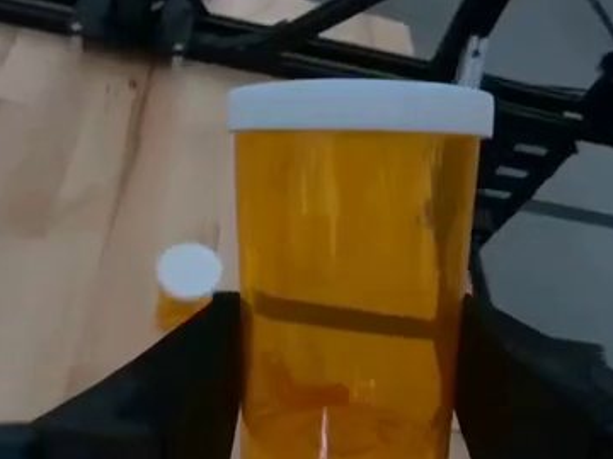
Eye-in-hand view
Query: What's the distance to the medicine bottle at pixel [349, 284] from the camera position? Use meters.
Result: about 0.088 m
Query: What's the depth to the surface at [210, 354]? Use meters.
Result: about 0.077 m
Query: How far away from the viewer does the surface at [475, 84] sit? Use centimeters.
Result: about 62.4 cm
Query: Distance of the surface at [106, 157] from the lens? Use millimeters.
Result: about 510 mm
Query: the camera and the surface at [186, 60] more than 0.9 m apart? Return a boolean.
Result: false
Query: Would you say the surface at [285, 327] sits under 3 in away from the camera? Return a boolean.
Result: false
